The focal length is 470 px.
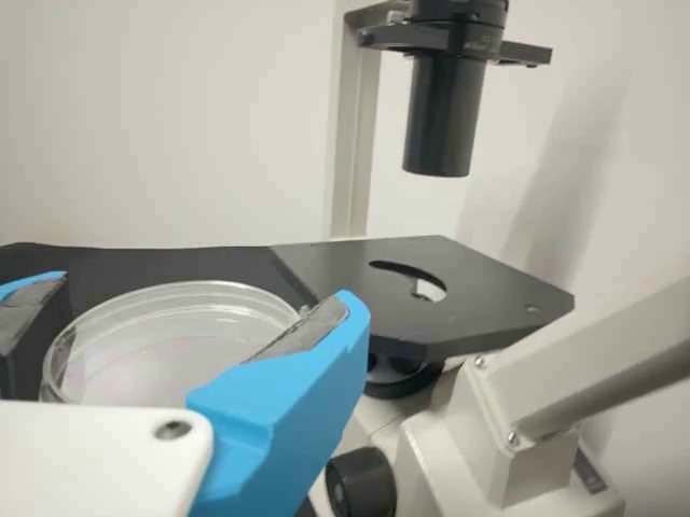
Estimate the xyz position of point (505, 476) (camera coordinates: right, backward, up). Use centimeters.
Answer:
(8.2, -24.3, -11.3)

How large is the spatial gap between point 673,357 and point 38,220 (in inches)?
44.47

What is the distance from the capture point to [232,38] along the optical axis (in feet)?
3.17

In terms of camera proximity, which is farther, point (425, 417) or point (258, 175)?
point (258, 175)

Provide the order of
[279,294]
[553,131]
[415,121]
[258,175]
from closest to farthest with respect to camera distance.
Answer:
1. [415,121]
2. [553,131]
3. [279,294]
4. [258,175]

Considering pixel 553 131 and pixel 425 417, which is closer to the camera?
pixel 425 417

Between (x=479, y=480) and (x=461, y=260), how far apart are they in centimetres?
19.1

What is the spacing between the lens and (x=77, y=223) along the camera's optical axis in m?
1.01

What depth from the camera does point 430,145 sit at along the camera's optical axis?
0.983ft

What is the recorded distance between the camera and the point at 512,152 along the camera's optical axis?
0.53 m

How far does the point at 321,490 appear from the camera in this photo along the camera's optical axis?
37.4 centimetres

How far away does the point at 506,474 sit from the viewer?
24.2 cm

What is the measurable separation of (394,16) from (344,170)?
16.7 cm

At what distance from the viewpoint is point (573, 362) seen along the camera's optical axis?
20.7 cm

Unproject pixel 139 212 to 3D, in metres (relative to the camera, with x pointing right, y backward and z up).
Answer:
(-0.452, -1.036, 0.098)

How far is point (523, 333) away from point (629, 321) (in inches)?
3.86

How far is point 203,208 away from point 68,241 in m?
0.29

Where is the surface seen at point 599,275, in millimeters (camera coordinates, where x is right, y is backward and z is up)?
(237, -442, -17)

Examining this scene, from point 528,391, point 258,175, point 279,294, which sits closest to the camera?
point 528,391

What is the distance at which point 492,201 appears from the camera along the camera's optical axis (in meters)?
0.56

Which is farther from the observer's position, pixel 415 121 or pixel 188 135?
pixel 188 135

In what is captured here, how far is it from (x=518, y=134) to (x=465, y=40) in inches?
10.79

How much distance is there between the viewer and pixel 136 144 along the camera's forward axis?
3.254 ft
